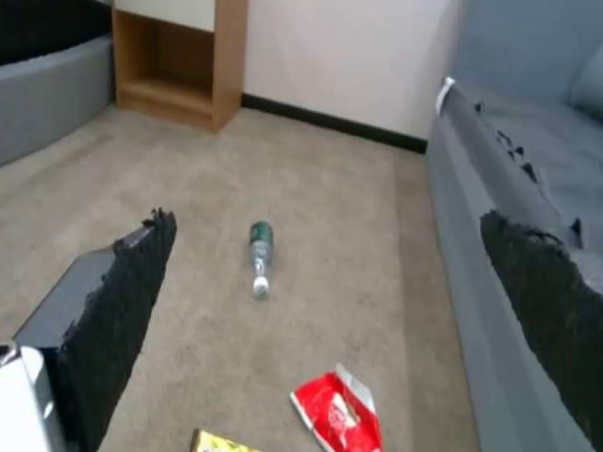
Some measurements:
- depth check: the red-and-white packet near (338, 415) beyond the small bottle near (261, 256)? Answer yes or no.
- no
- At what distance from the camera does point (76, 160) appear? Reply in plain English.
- Estimated at 110.2 cm.
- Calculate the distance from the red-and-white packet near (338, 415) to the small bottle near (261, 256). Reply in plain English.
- My estimate is 33.5 cm.
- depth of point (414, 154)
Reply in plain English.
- I'd estimate 159.1 cm.
